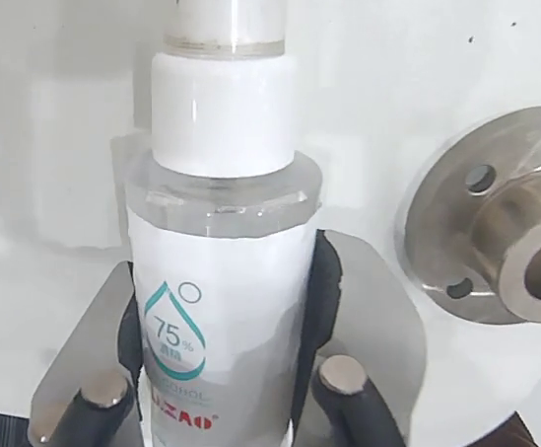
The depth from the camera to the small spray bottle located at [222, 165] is 8.7 centimetres.
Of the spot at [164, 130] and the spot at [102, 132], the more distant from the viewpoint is the spot at [102, 132].
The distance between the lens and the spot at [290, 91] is 8.9 centimetres.
